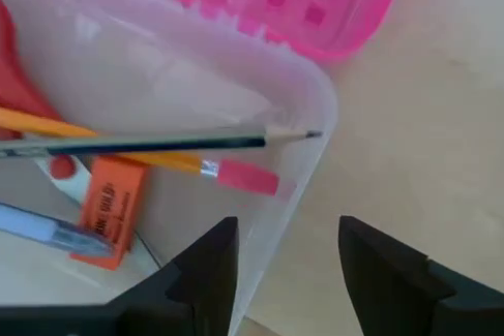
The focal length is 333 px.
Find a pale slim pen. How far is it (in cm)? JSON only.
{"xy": [10, 222], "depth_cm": 12.7}
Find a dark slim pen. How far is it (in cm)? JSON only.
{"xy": [131, 145], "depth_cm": 13.2}
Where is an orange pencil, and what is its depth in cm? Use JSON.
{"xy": [89, 135], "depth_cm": 13.2}
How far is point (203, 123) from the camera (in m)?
0.142
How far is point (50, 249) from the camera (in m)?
0.151
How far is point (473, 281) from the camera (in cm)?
6.4
